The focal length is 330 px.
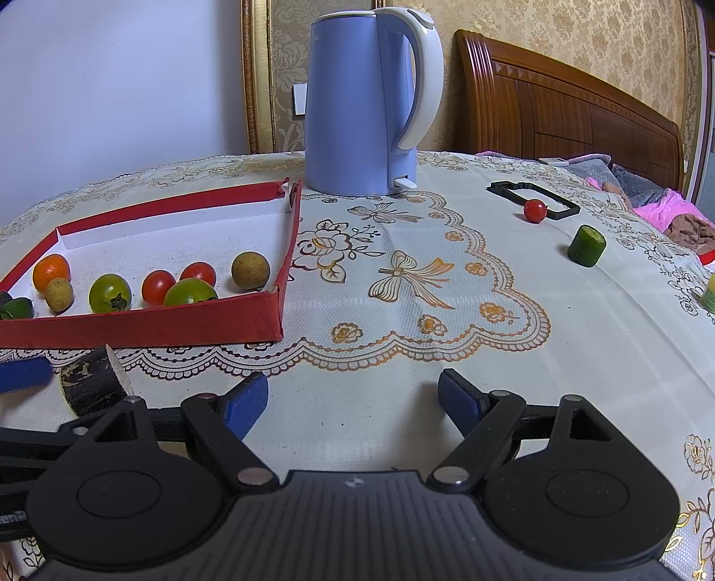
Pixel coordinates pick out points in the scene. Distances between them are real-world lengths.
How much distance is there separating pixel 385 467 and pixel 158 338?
146mm

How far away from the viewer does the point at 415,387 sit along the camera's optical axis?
0.530 ft

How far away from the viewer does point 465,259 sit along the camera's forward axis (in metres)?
0.26

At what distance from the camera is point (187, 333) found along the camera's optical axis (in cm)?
17.5

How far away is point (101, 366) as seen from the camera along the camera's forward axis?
12.9cm

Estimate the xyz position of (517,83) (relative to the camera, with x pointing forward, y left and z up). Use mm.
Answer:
(825, -532, 701)

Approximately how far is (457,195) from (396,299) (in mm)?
241

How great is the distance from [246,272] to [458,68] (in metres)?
1.03

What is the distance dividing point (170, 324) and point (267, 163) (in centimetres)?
44.0

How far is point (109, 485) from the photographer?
44 mm

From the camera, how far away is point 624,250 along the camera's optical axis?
291mm

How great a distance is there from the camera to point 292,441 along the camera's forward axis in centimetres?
13.7

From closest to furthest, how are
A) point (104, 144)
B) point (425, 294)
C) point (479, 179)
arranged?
point (425, 294) → point (479, 179) → point (104, 144)

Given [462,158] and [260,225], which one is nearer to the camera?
[260,225]

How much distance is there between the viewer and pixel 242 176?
0.47 metres

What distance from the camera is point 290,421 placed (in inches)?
5.73

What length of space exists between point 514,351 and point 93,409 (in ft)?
0.76

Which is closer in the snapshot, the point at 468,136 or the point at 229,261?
the point at 229,261

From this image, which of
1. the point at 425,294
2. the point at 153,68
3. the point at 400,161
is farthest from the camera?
the point at 153,68

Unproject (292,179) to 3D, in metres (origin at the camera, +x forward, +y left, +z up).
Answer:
(0.442, 0.086, 0.167)

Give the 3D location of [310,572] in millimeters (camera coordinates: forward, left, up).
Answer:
(35, 6, -38)

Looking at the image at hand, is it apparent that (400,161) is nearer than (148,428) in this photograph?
No

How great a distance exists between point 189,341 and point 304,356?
0.07 meters
